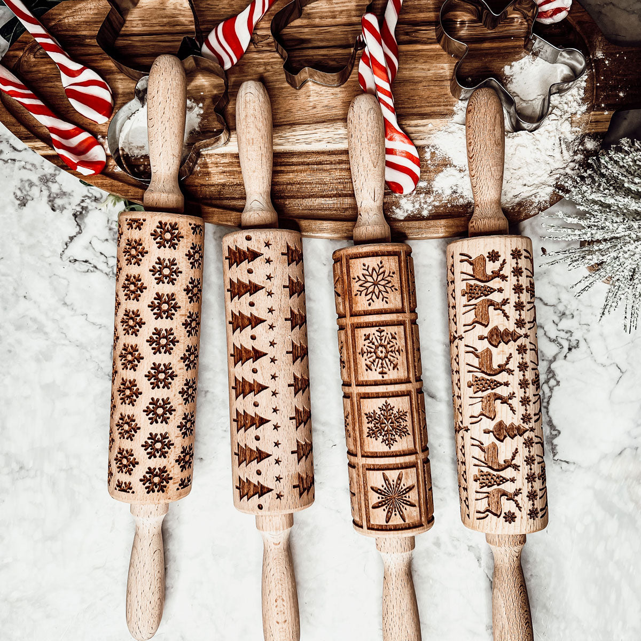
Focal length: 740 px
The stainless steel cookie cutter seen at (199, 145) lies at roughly 52.5 centimetres from the camera.
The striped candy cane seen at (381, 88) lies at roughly 50.5 centimetres from the camera.
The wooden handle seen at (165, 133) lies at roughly 49.7 centimetres from the camera.
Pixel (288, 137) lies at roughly 53.2 centimetres from the camera.
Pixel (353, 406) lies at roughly 50.0 centimetres from the camera.
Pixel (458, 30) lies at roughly 53.6 centimetres from the camera.
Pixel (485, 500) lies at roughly 49.2 centimetres from the camera.
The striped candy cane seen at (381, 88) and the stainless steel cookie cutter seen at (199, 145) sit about 13.3 centimetres from each other.
